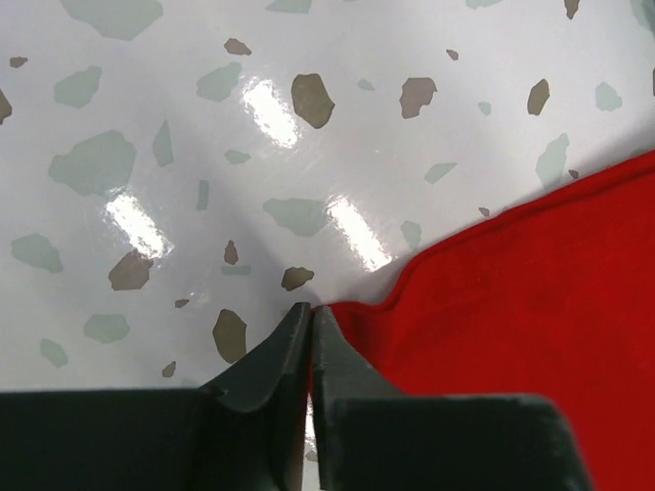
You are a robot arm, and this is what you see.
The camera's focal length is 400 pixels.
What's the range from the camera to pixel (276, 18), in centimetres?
The depth is 13.6 cm.
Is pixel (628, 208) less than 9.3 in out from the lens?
Yes
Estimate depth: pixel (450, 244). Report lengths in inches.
I'd estimate 6.2 in.
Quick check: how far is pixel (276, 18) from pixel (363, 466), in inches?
~5.7 in
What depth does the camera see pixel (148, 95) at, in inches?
Its depth is about 5.2 in.
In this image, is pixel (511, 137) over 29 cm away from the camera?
No
